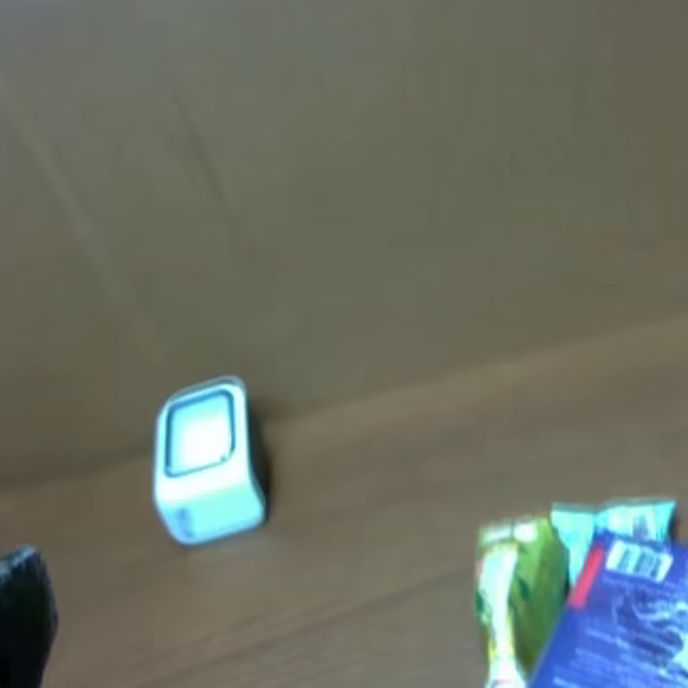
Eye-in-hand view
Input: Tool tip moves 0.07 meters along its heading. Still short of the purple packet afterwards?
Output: yes
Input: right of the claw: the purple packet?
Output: yes
